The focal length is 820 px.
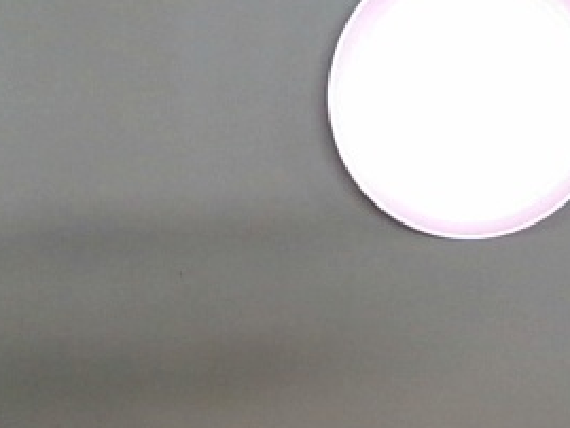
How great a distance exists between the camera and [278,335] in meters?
0.62

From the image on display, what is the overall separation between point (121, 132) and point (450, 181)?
0.24 metres

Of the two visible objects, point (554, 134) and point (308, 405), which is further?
point (308, 405)

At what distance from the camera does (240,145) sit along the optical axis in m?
0.60

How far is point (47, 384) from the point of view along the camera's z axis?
0.64m

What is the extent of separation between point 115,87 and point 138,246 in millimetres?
116

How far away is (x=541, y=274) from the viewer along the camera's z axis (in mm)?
590

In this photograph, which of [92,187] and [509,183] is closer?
[509,183]

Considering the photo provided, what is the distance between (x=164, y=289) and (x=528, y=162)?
283 millimetres

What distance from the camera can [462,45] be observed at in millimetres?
570

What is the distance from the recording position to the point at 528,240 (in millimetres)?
588

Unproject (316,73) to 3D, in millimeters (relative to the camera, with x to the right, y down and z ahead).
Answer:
(24, -98, 590)

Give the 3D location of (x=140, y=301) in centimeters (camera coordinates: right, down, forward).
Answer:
(-10.8, 6.7, 62.5)

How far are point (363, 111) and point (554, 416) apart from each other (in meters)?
0.27

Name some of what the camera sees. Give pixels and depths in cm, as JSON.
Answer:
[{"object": "pink plate", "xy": [471, 92], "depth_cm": 57.3}]

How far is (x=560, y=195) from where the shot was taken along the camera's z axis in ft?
1.85

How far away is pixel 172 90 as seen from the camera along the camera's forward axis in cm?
60.3
